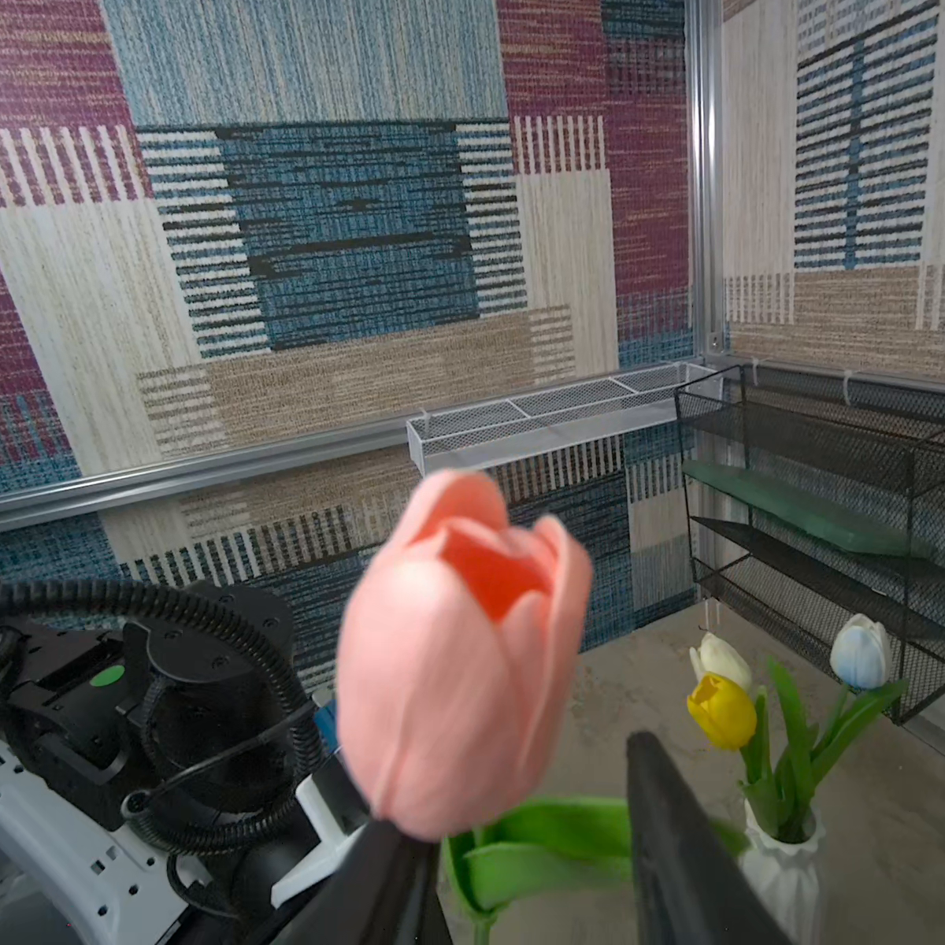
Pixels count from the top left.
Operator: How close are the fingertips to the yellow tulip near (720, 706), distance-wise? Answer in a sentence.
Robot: It measures 24.6 cm.
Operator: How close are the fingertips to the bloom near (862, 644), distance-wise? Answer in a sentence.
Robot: It measures 32.7 cm.
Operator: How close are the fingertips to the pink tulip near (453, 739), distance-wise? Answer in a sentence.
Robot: It measures 3.3 cm.
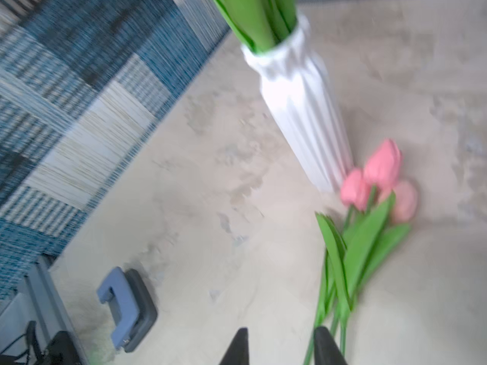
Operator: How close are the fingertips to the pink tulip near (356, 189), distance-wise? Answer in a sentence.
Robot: It measures 21.4 cm.
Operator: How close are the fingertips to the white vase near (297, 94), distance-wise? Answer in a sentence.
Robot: It measures 17.1 cm.
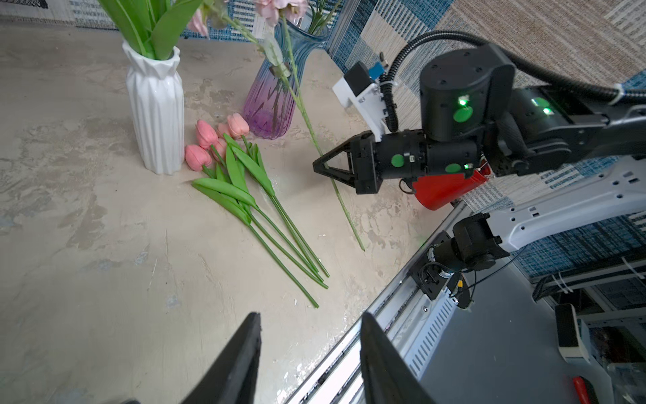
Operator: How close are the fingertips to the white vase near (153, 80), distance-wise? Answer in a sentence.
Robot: It measures 28.5 cm.
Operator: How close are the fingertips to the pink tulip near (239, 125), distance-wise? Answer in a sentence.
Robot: It measures 38.8 cm.
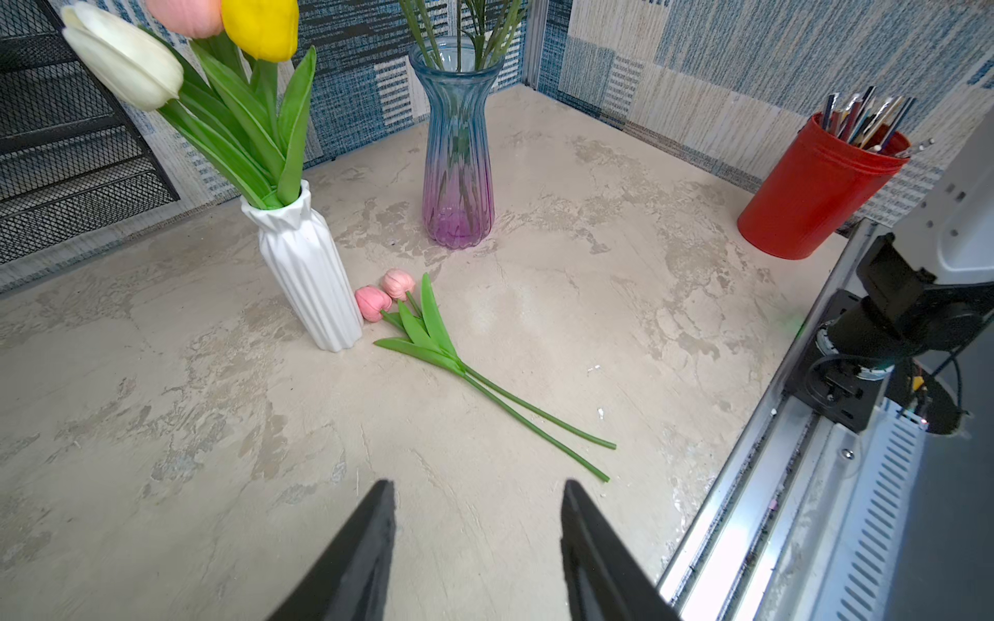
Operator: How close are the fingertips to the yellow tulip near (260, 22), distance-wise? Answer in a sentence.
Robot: It measures 21.5 cm.
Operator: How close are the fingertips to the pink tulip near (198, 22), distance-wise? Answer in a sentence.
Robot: It measures 23.6 cm.
